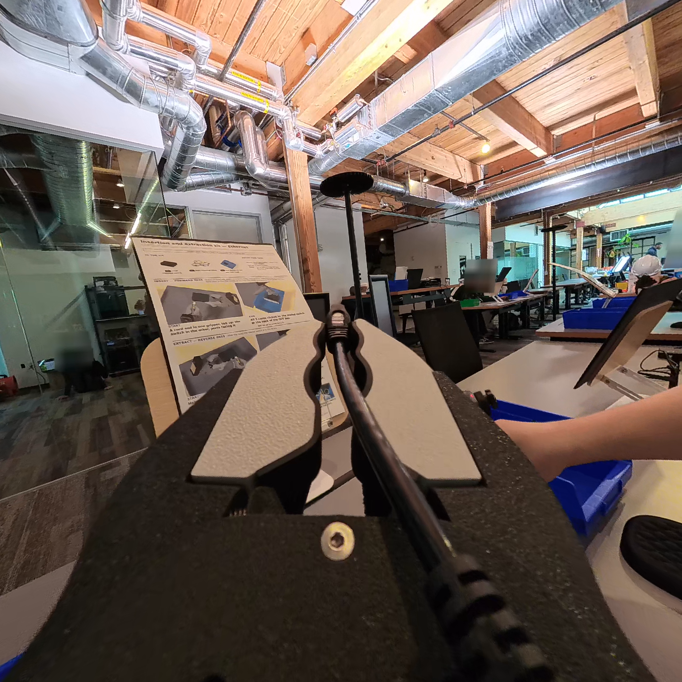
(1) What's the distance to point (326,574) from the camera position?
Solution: Roughly 0.05 meters.
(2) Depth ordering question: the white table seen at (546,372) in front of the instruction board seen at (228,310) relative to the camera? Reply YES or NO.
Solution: NO.
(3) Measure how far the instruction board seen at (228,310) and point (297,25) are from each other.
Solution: Roughly 3.35 meters.
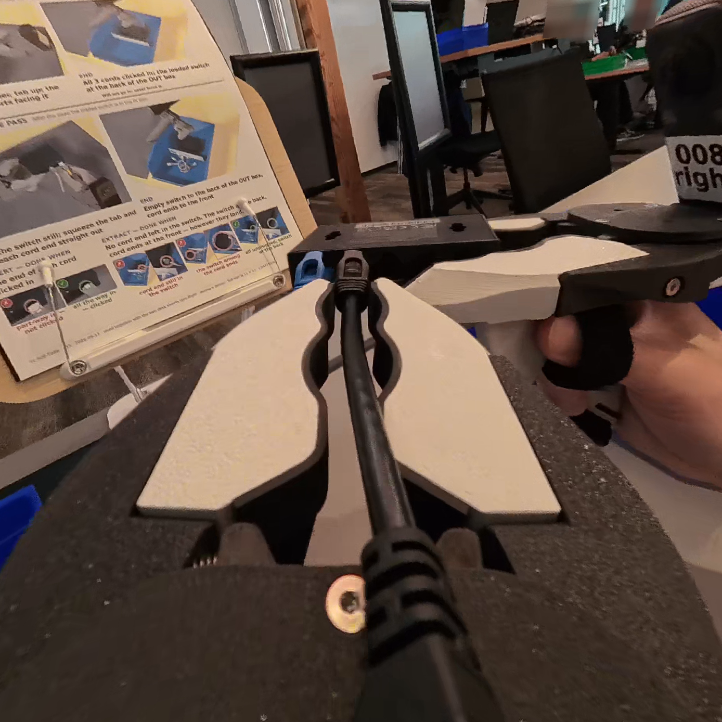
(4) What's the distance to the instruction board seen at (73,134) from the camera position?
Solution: Roughly 0.34 meters.
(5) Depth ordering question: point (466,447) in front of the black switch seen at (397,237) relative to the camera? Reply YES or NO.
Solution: YES.
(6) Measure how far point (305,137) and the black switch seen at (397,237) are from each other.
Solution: Roughly 0.92 meters.
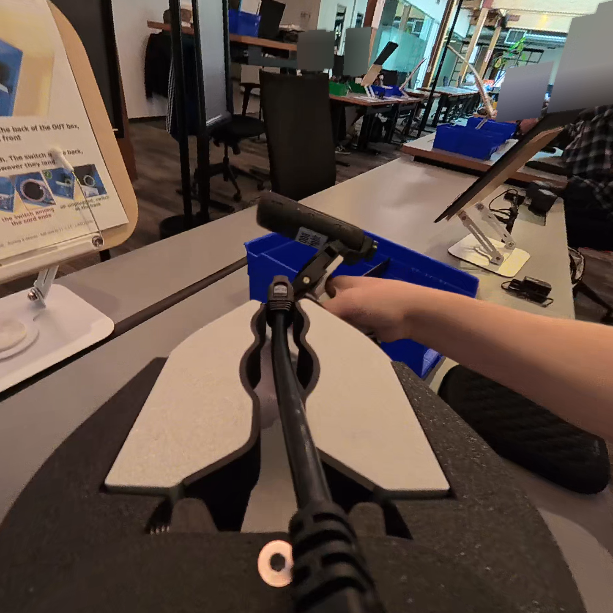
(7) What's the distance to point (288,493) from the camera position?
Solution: Roughly 0.31 meters.
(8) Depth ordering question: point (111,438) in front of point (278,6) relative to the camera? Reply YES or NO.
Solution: YES.
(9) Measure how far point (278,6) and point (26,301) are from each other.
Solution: Roughly 2.85 meters.
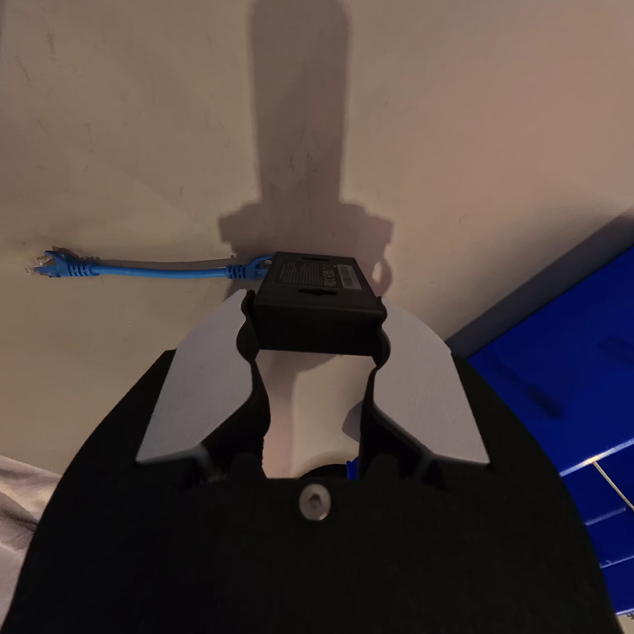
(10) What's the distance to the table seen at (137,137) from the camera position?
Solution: Roughly 0.15 meters.
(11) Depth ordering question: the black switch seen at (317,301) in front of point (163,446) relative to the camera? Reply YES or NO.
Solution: NO.
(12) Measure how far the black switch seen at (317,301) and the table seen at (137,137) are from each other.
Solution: Roughly 0.14 meters.
